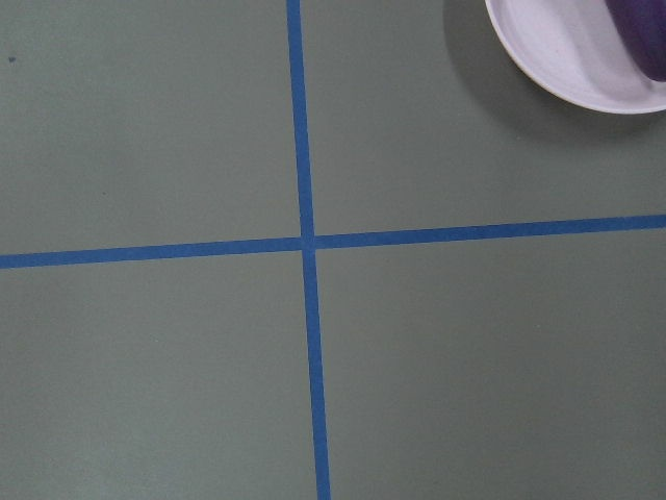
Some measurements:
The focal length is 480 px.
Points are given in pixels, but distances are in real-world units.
Between the spot at pixel (9, 180) and the spot at pixel (310, 116), the distance is 23.7 cm.
The segment joining the spot at pixel (344, 379) and the spot at pixel (445, 322) has a length of 8.8 cm.
The range from the camera to the spot at pixel (310, 116) is 36.3 cm.
Looking through the camera, the spot at pixel (445, 322) is about 36.3 cm away.
Seen from the camera, the spot at pixel (9, 180) lies at a depth of 37.1 cm.
